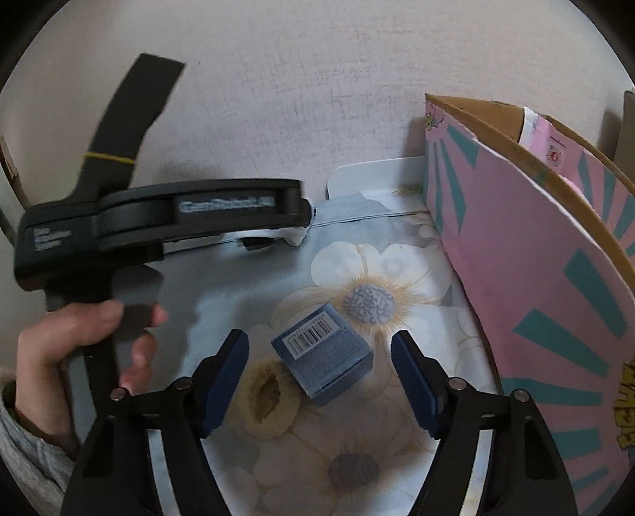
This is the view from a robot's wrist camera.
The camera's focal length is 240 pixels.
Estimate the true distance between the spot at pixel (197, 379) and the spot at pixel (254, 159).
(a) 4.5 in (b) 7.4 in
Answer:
(b)
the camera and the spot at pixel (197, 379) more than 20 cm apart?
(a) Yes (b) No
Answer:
(b)
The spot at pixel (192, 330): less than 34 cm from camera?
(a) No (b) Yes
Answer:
(b)
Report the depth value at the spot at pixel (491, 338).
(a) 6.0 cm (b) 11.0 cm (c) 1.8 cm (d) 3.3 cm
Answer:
(b)
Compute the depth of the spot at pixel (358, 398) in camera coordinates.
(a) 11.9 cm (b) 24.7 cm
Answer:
(a)
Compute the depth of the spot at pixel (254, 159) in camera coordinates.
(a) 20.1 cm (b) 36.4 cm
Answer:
(a)
